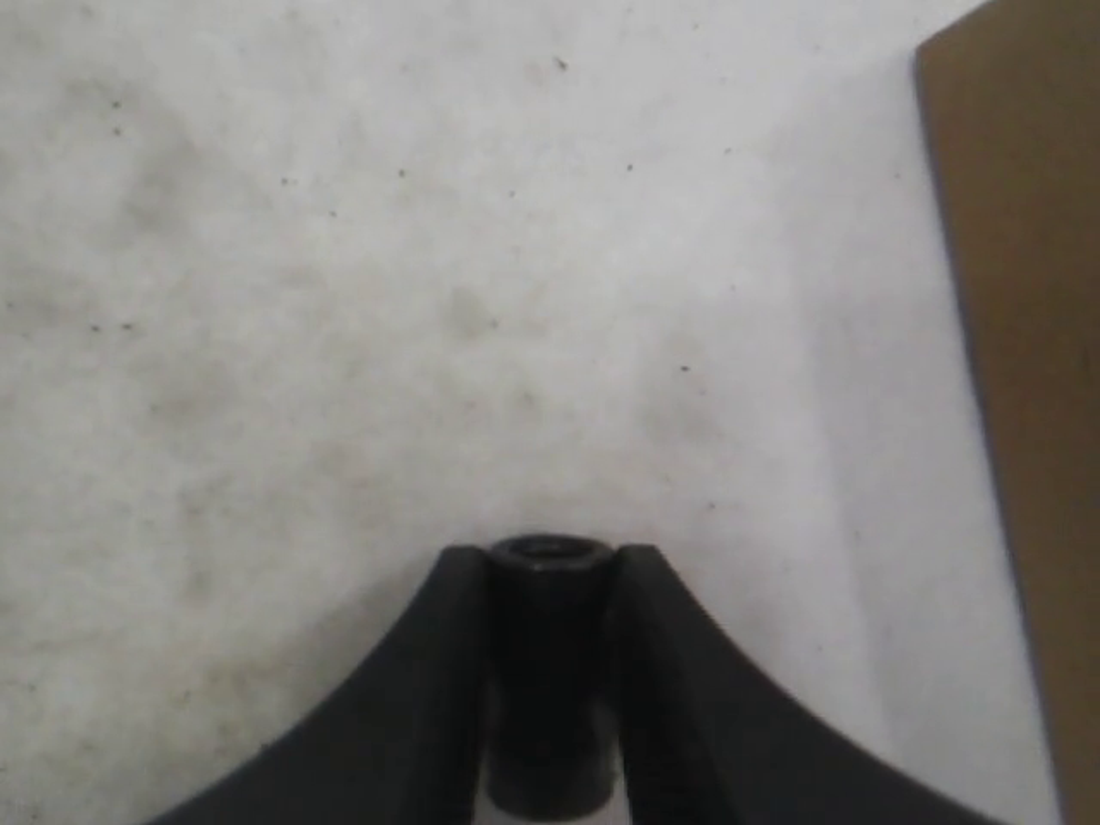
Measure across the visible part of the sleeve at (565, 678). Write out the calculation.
Actual size ≈ 1.4 cm
Edges: (494, 678), (607, 678)
Size in the image = 607 - 494 = 113 px
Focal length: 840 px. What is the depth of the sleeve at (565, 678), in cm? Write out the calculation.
Distance = focal length * actual size / size in the image = 840 * 1.4 / 113 = 10.4 cm
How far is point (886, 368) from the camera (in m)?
0.14
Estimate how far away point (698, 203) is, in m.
0.13
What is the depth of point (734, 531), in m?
0.13
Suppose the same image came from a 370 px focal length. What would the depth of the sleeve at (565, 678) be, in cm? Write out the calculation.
Distance = focal length * actual size / size in the image = 370 * 1.4 / 113 = 4.6 cm
